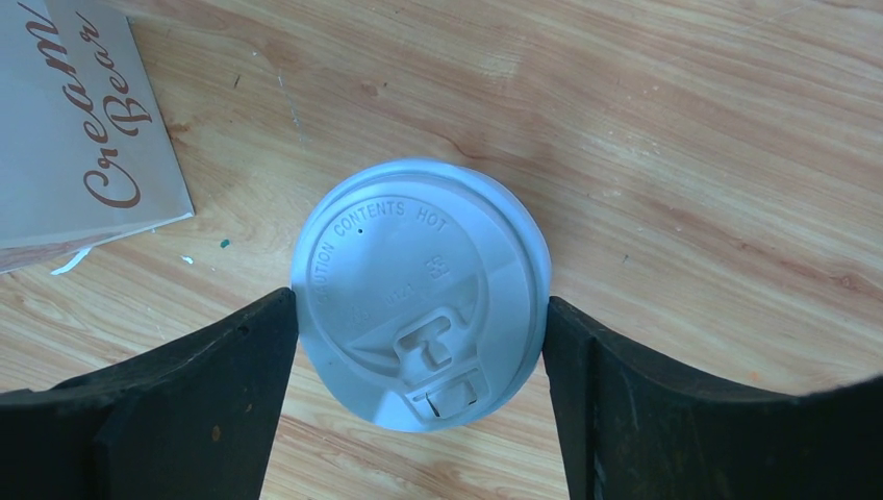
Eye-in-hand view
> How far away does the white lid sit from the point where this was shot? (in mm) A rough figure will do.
127
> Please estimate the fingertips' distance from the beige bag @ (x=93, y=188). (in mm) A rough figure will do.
148
